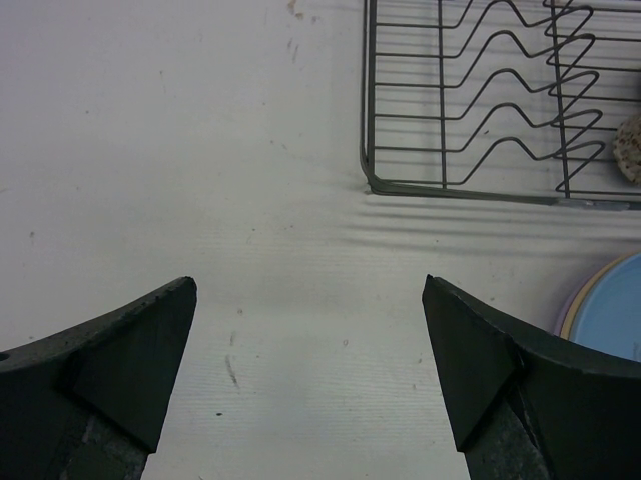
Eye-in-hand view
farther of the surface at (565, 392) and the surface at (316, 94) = surface at (316, 94)
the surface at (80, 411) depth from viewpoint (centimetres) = 8.1
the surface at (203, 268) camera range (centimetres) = 33.5
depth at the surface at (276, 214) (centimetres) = 34.5
